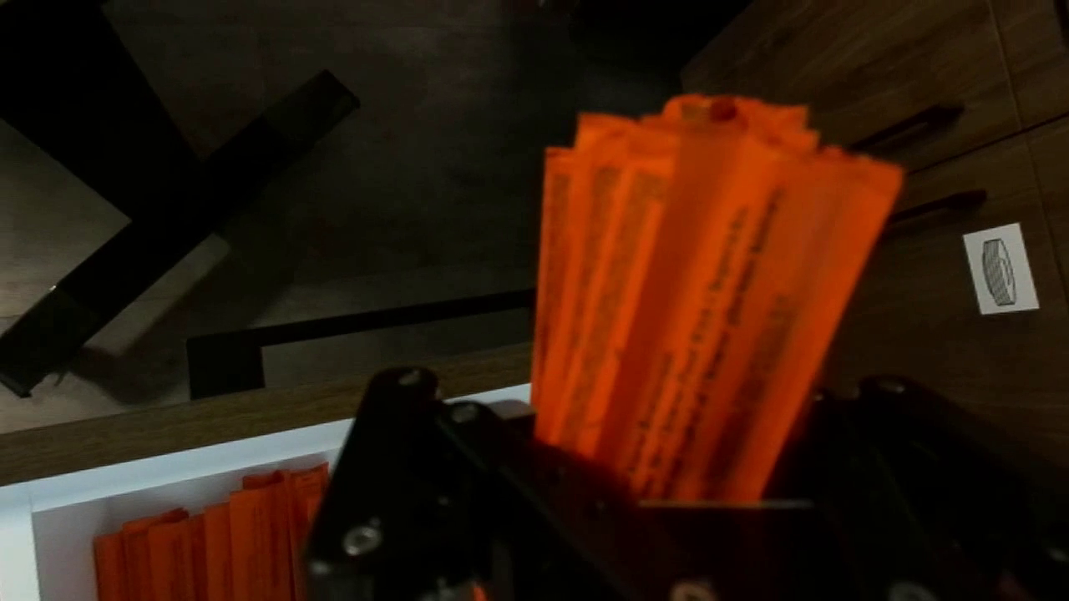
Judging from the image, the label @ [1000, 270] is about 3.9 inches long.
